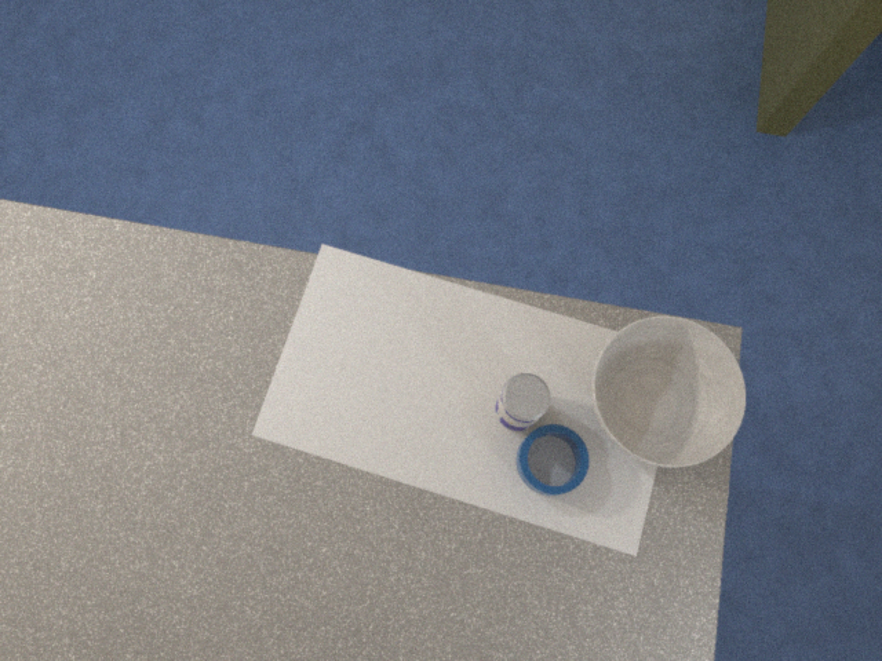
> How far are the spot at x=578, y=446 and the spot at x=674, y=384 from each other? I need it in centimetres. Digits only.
18.8
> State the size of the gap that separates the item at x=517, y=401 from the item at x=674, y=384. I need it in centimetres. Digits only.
5.9
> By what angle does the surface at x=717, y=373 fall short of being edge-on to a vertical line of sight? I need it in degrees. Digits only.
24
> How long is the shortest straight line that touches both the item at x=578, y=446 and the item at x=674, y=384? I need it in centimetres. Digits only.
3.5
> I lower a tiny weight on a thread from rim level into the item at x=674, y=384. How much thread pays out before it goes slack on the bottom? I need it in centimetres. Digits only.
11.1
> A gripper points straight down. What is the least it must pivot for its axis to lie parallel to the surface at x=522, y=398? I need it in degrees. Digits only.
90
